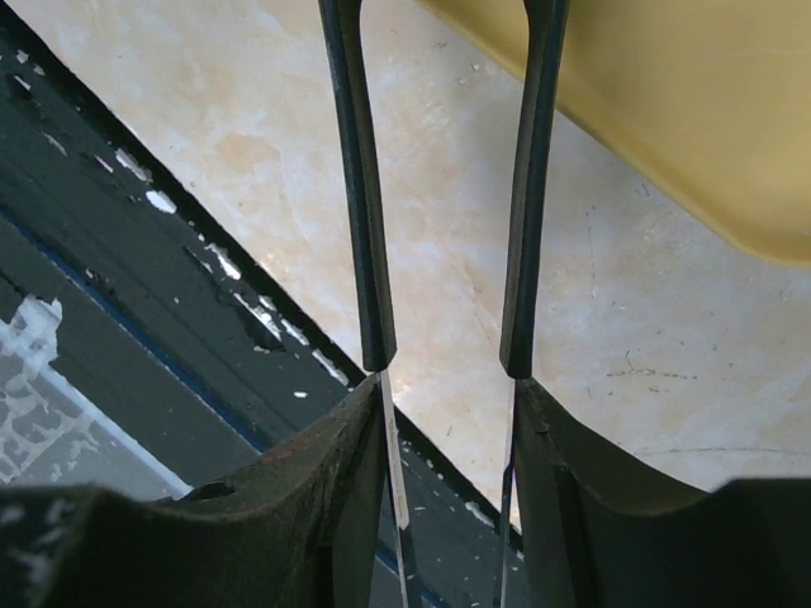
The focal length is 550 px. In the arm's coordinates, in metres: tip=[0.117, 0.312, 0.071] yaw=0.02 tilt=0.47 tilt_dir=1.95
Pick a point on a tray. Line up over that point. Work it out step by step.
Tray: pixel (805, 113)
Spot straight below the gripper: (485, 295)
Gap right in the picture: about 0.089 m
Gap up in the picture: about 0.067 m
Picture right, in the arm's axes = (cos(yaw), sin(yaw)) = (cos(0.02), sin(0.02)) = (1.000, 0.020)
Picture up, in the arm's axes = (-sin(yaw), cos(yaw)) = (-0.020, 1.000)
Move = gap right * picture right + gap up * picture up = 0.089 * (1.000, 0.020) + 0.067 * (-0.020, 1.000) = (0.088, 0.069) m
Target = tip + move = (0.117, 0.312) + (0.088, 0.069) = (0.205, 0.381) m
Distance to move = sqrt(0.088^2 + 0.069^2) = 0.112 m
Lined up already (within 0.02 m)? 0.112 >= 0.02, so no
